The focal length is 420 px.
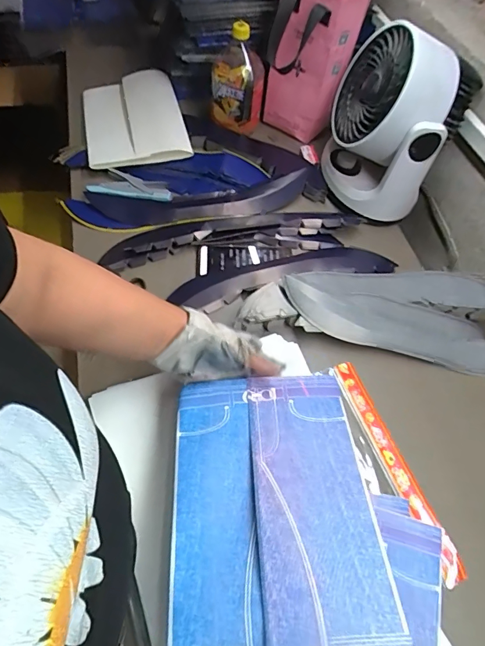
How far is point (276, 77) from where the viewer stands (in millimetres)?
795

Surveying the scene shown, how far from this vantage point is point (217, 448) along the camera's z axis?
1.535ft

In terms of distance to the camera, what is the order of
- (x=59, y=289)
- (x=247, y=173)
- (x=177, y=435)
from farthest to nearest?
(x=247, y=173)
(x=177, y=435)
(x=59, y=289)

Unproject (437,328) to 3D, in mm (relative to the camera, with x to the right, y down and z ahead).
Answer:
(316, 9, 672)

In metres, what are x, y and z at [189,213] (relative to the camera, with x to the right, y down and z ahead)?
(-0.098, -0.202, 0.766)

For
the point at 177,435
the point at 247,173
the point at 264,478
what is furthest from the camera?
the point at 247,173

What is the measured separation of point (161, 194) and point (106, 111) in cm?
28.8

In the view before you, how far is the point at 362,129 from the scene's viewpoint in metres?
0.719

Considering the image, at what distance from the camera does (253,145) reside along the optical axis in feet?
2.966

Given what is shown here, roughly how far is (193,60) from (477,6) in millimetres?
591

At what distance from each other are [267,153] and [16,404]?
817 mm

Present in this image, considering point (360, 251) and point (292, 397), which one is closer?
point (292, 397)

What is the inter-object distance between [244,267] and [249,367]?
23.2 cm

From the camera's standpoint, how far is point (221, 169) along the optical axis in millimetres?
838

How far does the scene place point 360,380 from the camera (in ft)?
2.059

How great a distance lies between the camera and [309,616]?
338 mm

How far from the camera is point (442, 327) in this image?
67.6 centimetres

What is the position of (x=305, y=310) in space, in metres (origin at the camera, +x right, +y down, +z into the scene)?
(0.097, -0.019, 0.637)

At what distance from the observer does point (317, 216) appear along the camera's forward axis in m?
0.770

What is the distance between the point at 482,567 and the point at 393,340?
324 mm

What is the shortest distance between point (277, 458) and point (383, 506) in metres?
0.163

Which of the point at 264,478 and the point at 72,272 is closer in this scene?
the point at 72,272

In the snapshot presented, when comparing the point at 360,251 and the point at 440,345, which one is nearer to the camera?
the point at 440,345
